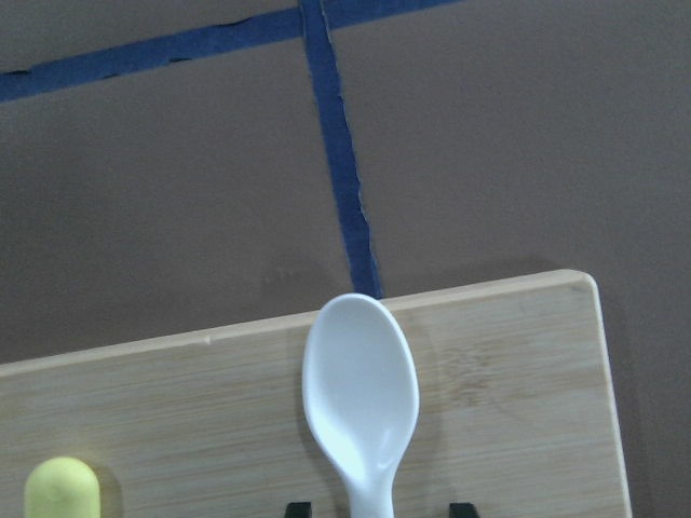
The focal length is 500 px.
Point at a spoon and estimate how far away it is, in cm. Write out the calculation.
Pixel: (358, 400)
Edge pixels: (303, 405), (419, 405)
Span in pixels = 419 - 303 = 116 px
Real span ≈ 3.3 cm
Distance from the camera = focal length · real span / span in pixels = 500 · 3.3 / 116 = 14.2 cm
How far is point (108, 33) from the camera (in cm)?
16.8
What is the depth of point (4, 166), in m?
0.171
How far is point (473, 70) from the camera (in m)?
0.164
